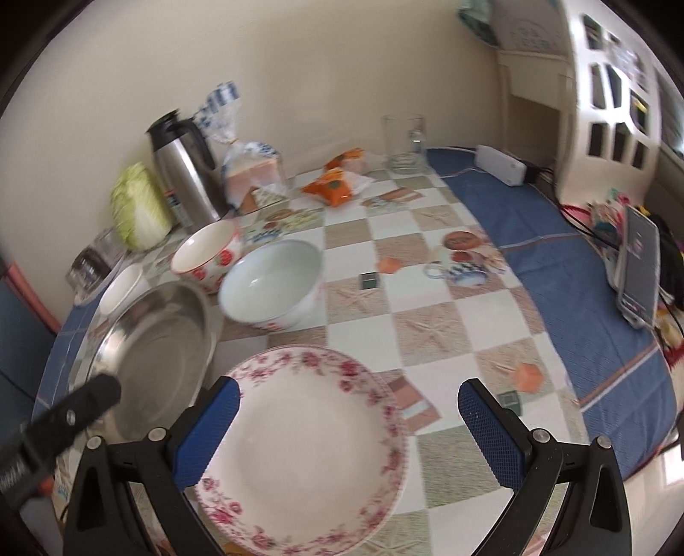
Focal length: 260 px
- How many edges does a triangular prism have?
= A triangular prism has nine edges.
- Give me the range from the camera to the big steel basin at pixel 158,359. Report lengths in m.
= 0.244
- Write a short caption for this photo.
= A robot gripper reaches over a table set with dishes and food.
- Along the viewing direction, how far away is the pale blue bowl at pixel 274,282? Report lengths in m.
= 0.290
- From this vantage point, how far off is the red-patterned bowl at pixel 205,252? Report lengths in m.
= 0.366
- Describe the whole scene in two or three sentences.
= A table with a checked, patterned covering holds a floral plate, a metal basin, several bowls, a steel flask and a green cabbage, with a few packets and a glass mug towards the back. A blue cloth with a phone and some cables on it lies to the right, beside the back of a white chair. Black gripper fingers with blue pads reach in from the bottom of the view.
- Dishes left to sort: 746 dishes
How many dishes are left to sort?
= There are 746 dishes left to sort.
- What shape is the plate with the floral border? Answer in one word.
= Round
